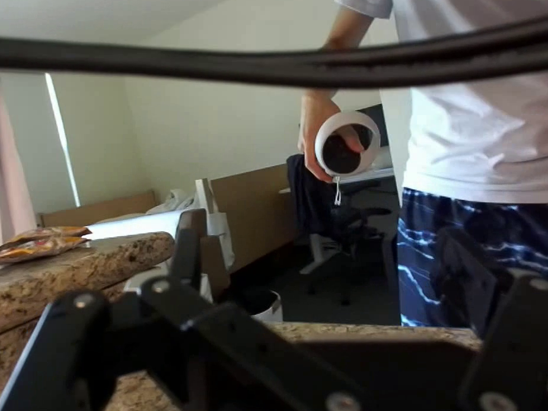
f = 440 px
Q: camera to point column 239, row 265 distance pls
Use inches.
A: 126.3 inches
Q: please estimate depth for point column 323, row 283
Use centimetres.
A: 346.7 centimetres
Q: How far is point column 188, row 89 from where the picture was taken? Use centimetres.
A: 479.1 centimetres
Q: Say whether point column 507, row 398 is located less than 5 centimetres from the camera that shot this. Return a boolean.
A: false
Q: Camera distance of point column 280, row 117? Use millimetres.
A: 4425 millimetres
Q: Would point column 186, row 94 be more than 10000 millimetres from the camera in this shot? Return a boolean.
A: false
